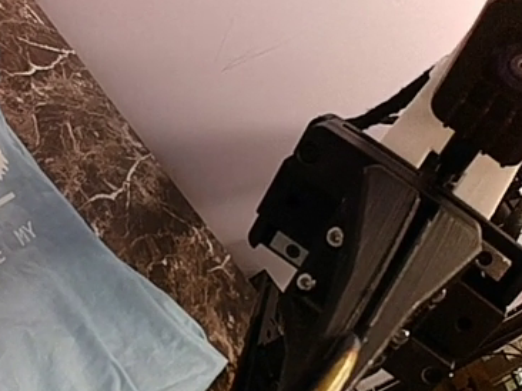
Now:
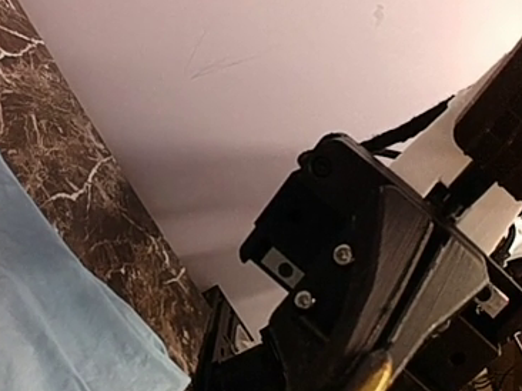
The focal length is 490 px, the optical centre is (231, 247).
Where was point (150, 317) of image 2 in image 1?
[193, 304]
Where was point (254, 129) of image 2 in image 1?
[287, 115]
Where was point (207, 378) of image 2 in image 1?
[252, 360]
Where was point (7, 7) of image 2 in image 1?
[35, 23]
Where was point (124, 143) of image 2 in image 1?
[163, 139]
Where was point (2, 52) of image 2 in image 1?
[33, 66]
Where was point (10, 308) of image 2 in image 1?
[52, 304]
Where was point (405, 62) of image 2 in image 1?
[429, 35]
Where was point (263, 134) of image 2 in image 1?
[296, 119]
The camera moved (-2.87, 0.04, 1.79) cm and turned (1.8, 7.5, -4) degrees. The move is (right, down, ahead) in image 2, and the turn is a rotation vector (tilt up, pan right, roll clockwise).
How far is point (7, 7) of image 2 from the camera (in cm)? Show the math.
In image 1: (35, 23)
Lens distortion: too large to triangulate
Estimated depth: about 49.0 cm
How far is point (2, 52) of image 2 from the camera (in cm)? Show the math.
In image 1: (33, 66)
Lens distortion: too large to triangulate
Estimated depth: about 43.0 cm
